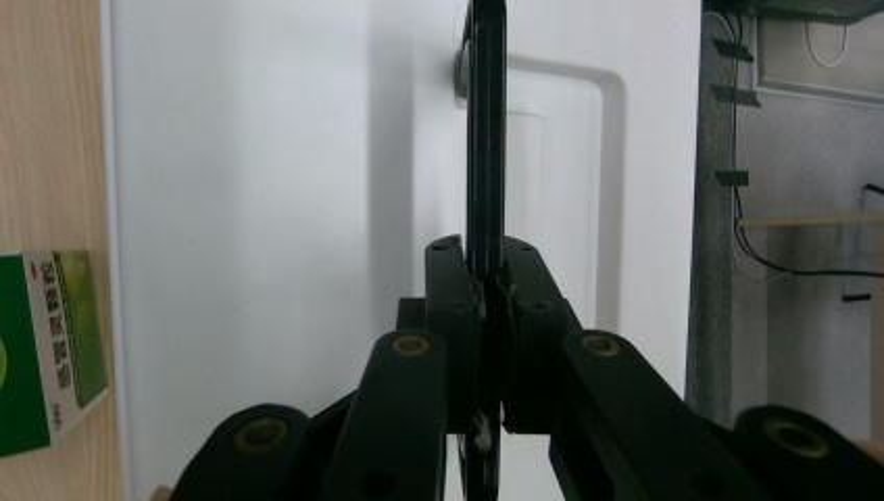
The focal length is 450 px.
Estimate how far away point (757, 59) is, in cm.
131.8
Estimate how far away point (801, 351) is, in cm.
144.0
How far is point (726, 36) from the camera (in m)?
1.266
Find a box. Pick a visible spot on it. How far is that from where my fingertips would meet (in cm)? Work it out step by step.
Where the fingertips would meet: pixel (476, 285), depth ≈ 11.2 cm
Box: pixel (53, 376), depth ≈ 20.1 cm
Forward = object depth − fingertip depth = 20.1 − 11.2 = 8.9 cm
Right of the fingertips ≈ -18.2 cm
Down from the fingertips ≈ 4.8 cm
Distance = √(forward² + right² + down²) = √(8.9² + (-18.2)² + 4.8²) = 20.8 cm
